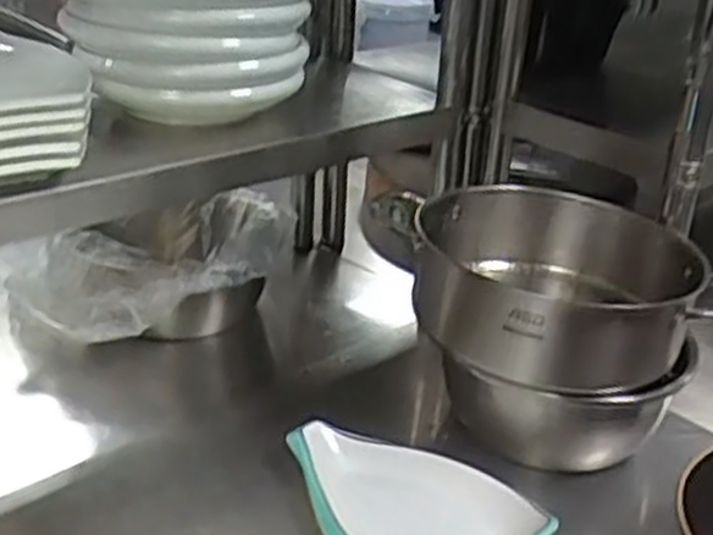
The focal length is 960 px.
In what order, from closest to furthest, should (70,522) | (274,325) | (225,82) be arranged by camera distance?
(70,522), (225,82), (274,325)

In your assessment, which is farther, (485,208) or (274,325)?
(274,325)

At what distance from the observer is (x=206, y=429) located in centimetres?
115.3

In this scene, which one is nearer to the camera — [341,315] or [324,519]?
[324,519]

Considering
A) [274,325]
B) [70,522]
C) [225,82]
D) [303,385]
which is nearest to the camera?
[70,522]

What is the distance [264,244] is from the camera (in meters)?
1.144

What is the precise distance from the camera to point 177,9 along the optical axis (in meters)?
0.936

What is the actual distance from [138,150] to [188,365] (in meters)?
0.305

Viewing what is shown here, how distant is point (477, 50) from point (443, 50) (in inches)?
2.02

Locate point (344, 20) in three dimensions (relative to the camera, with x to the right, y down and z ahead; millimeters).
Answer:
(-16, -336, 1305)

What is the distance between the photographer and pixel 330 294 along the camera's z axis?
1.293m

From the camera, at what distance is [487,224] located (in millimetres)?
1101

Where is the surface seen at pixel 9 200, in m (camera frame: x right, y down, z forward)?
(-0.286, -0.055, 0.799)

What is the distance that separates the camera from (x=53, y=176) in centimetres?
82.7

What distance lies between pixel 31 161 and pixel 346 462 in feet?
1.280

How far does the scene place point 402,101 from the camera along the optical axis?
115.8 cm

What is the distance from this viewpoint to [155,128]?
101.4 centimetres

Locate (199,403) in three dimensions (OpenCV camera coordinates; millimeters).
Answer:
(-189, 165, 1165)

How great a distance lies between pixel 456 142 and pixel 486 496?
514 millimetres

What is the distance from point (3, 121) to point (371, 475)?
44.9 cm

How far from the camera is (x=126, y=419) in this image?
113.1 cm

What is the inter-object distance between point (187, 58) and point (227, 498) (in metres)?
0.435
